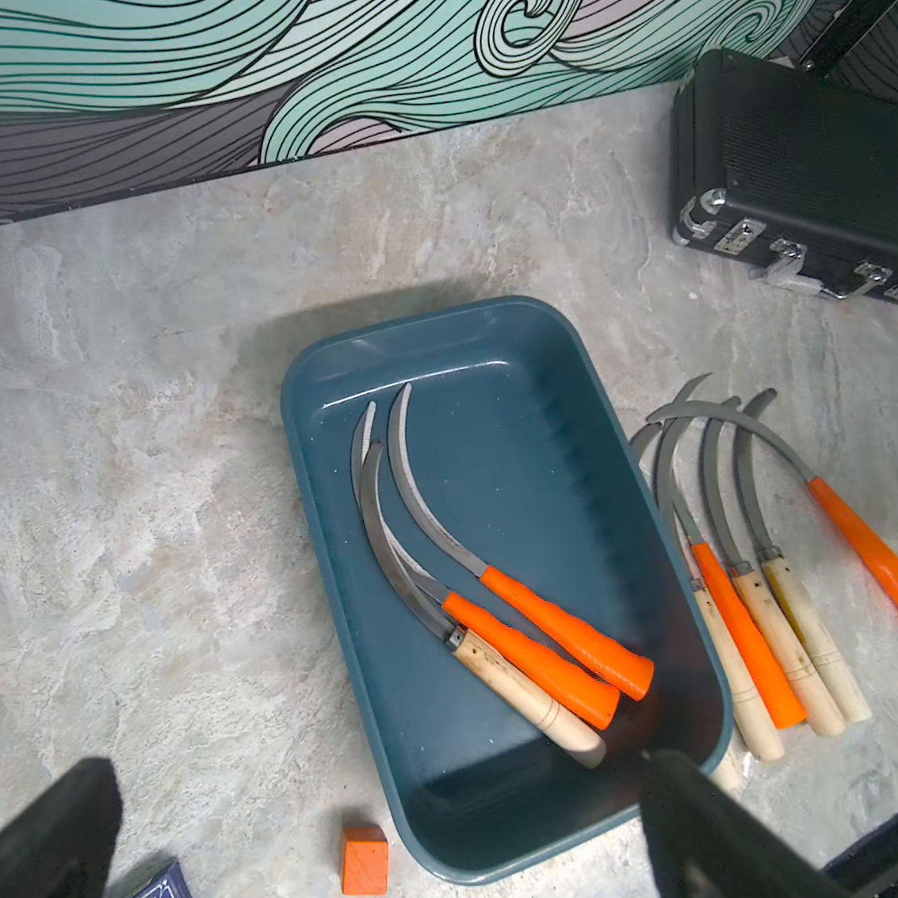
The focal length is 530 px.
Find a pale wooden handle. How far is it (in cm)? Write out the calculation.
Pixel: (480, 658)
Edges: (461, 644), (602, 759)
Size in the image = √((602 - 461)² + (759 - 644)²) = 182 px
Physical size ≈ 12.6 cm
Distance = focal length × physical size / size in the image = 530 × 12.6 / 182 = 36.7 cm
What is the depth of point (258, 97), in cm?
46.8
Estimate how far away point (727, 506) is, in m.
0.475
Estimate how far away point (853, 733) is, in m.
0.434
